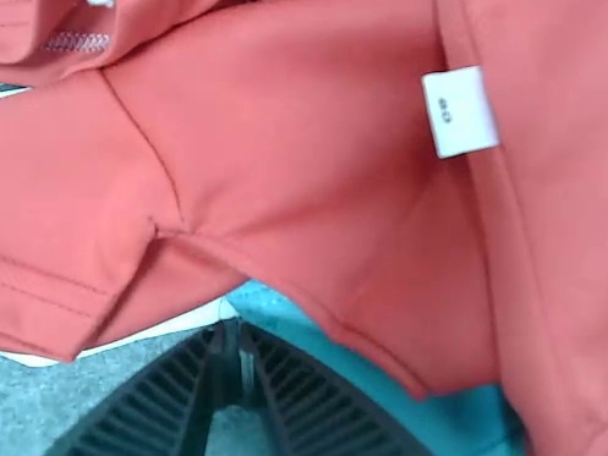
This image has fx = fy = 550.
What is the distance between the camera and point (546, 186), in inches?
4.3in
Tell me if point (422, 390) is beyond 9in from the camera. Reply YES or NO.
NO
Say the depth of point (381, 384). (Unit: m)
0.132m
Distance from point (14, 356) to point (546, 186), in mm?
138mm
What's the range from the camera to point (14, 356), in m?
0.147m
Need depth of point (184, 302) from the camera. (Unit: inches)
5.1in
